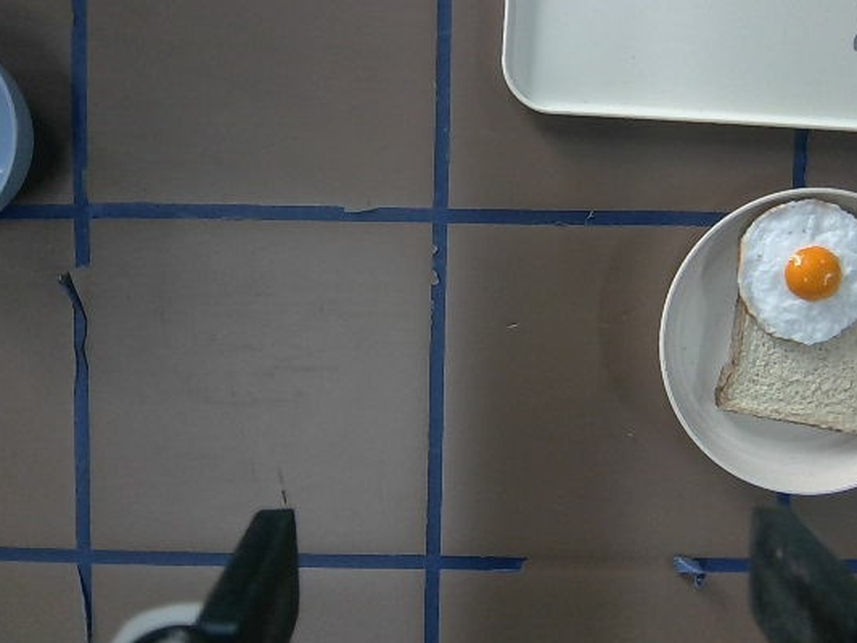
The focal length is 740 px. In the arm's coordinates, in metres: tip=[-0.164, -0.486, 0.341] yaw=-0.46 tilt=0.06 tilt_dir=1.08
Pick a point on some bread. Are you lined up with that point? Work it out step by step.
Bread: pixel (828, 384)
Going straight down, the gripper lands at: (477, 319)
Offset right in the image ≈ 0.232 m
Offset up in the image ≈ -0.042 m
Image right, in the arm's axes = (cos(yaw), sin(yaw)) = (cos(-0.46), sin(-0.46)) = (0.896, -0.444)
Image up, in the arm's axes = (-sin(yaw), cos(yaw)) = (0.444, 0.896)
Move = offset right × image right + offset up × image up = 0.232 × (0.896, -0.444) + (-0.042) × (0.444, 0.896) = (0.189, -0.141) m
New position = tip + move = (-0.164, -0.486) + (0.189, -0.141) = (0.025, -0.627) m
Distance to move = √(0.189² + (-0.141)²) = 0.236 m
Lined up (within 0.02 m)? 0.236 ≥ 0.02, so no
